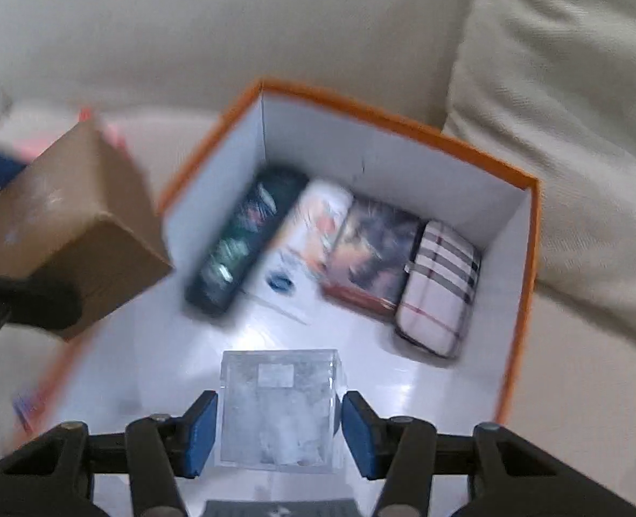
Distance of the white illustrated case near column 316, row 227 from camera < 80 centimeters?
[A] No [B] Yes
B
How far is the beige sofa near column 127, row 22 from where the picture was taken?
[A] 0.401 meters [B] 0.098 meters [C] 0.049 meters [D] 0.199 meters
A
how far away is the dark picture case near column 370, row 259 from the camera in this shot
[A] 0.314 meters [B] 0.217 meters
A
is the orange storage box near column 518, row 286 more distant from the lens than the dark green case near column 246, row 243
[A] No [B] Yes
A
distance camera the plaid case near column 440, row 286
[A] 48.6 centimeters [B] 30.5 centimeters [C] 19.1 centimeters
B
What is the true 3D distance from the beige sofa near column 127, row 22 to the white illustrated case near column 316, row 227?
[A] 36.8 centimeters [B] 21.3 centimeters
A
